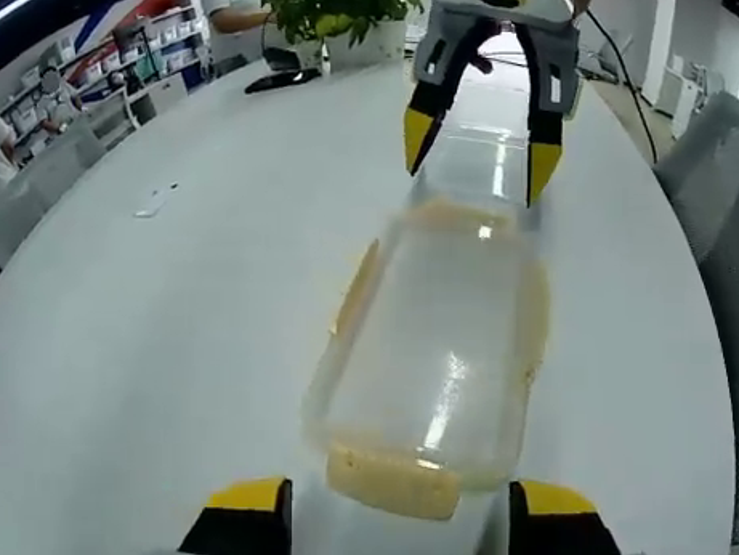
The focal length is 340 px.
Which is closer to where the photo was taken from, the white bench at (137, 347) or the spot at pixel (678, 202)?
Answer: the white bench at (137, 347)
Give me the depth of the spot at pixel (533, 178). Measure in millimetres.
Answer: approx. 195 mm
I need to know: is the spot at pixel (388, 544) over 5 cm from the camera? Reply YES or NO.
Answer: YES
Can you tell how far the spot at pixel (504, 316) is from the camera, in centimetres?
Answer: approx. 19.1 cm
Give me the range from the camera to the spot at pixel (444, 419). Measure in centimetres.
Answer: approx. 15.5 cm
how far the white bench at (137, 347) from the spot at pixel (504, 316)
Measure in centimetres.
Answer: approx. 26.4 cm
